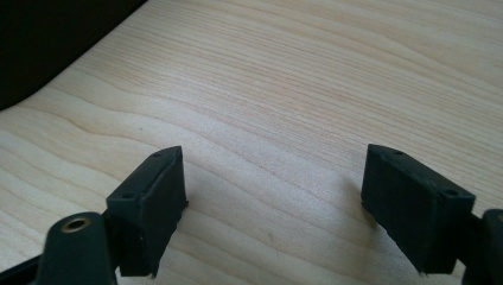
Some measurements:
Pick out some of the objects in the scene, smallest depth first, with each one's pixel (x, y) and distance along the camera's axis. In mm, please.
- black object: [141, 216], 68 mm
- black object: [430, 217], 70 mm
- black object: [39, 38], 123 mm

